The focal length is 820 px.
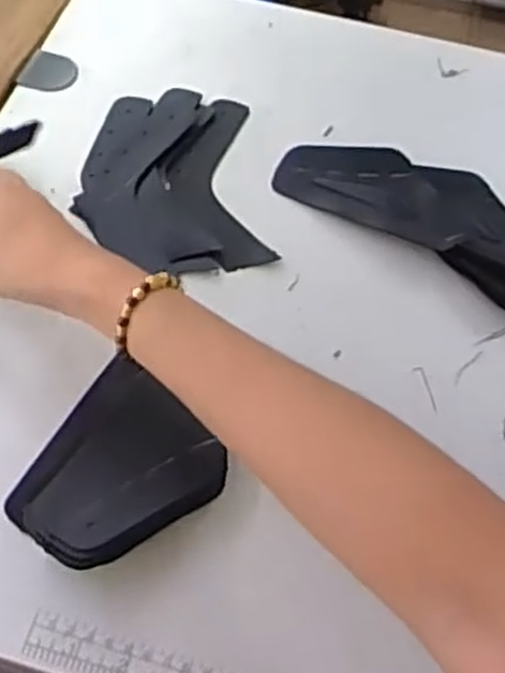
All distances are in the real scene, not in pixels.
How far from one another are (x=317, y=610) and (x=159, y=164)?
1.053ft

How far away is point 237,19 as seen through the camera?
69.8cm

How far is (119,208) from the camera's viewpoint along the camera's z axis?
21.99 inches

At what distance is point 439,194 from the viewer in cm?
58.0

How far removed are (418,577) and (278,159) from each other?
35.9cm

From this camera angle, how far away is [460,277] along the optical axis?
54.5cm

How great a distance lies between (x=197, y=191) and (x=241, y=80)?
0.126 m

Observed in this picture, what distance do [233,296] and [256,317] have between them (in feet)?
0.072

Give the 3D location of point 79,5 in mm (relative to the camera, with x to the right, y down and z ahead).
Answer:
(-148, -284, 682)

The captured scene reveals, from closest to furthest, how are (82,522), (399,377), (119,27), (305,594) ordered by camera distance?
(82,522) < (305,594) < (399,377) < (119,27)

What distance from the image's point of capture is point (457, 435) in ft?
1.630

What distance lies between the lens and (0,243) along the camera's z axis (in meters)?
0.408

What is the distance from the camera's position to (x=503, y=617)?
297mm

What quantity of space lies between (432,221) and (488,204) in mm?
52

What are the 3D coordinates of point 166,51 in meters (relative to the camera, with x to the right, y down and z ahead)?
(-0.071, -0.236, 0.663)

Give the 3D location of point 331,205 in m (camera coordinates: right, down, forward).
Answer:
(0.056, -0.094, 0.581)

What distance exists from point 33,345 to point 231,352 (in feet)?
0.631

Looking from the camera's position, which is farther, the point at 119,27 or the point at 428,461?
the point at 119,27

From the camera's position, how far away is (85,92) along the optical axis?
629mm

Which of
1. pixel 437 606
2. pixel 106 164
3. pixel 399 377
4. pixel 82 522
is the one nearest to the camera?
pixel 437 606

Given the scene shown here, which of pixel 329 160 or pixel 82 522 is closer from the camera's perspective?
pixel 82 522

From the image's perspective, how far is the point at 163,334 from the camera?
37.7 cm

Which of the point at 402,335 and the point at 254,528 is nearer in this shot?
the point at 254,528
